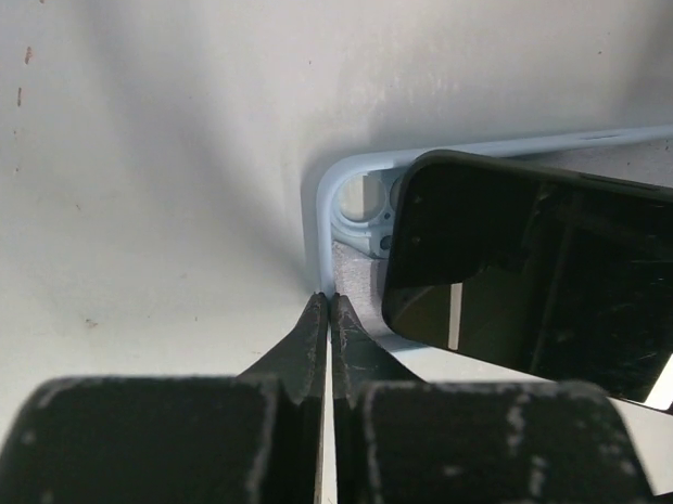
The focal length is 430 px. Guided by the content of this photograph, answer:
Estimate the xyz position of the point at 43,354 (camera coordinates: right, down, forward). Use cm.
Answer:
(-9.9, 3.5, 14.1)

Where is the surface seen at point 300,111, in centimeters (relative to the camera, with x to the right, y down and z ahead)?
(-1.1, -4.2, 12.4)

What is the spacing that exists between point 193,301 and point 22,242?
5.3 cm

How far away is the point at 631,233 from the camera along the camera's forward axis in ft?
0.379

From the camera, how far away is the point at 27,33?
4.05 inches

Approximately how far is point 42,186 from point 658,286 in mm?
178

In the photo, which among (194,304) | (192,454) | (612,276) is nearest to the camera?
(192,454)

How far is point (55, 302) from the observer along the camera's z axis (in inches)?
5.27

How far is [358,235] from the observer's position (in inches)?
5.65

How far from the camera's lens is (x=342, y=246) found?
0.145 metres

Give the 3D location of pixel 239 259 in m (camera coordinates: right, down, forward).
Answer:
(-0.032, 0.002, 0.140)

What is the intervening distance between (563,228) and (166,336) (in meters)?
0.133

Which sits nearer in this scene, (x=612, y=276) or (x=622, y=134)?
(x=612, y=276)

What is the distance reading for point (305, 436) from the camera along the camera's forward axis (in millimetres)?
49

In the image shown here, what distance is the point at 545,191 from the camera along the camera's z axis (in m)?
0.118

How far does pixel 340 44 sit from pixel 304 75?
1.3 cm

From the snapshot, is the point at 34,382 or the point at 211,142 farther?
the point at 34,382

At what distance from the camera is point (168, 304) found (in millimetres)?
142

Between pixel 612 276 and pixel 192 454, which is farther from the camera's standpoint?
pixel 612 276

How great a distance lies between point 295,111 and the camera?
12.3cm

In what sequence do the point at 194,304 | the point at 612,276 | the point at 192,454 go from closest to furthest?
the point at 192,454, the point at 612,276, the point at 194,304

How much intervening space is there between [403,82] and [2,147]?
113mm

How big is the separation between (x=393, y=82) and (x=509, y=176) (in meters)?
0.044
